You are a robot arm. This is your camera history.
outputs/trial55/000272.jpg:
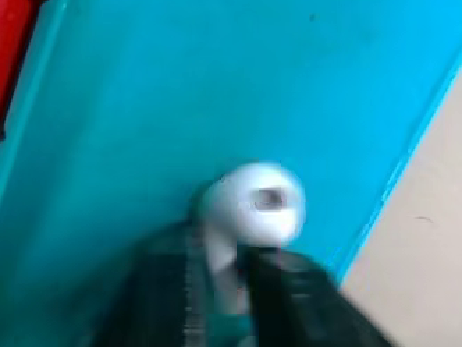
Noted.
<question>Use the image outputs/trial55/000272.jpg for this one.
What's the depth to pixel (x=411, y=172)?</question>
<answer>~119 mm</answer>
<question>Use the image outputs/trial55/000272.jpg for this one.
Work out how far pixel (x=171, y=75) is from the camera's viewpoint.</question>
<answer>~88 mm</answer>
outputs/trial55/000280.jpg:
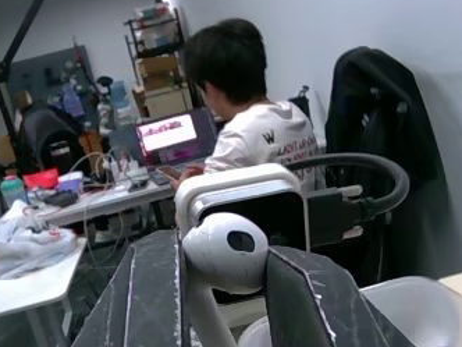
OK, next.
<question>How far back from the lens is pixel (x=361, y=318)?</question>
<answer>~71 mm</answer>
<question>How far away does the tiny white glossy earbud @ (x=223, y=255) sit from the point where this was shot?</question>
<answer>~97 mm</answer>
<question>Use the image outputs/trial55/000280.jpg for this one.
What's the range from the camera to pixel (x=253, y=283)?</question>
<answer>~100 mm</answer>
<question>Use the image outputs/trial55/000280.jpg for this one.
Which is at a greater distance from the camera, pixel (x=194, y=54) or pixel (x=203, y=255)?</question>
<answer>pixel (x=194, y=54)</answer>
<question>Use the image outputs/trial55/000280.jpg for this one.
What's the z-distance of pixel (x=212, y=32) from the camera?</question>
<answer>~1313 mm</answer>
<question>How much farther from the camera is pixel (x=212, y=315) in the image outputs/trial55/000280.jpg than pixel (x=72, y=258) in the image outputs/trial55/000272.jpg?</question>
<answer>21 mm</answer>
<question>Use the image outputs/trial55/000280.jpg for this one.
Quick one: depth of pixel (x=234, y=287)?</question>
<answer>~100 mm</answer>
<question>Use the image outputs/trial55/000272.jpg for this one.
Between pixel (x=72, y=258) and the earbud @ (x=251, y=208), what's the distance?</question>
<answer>~31 mm</answer>
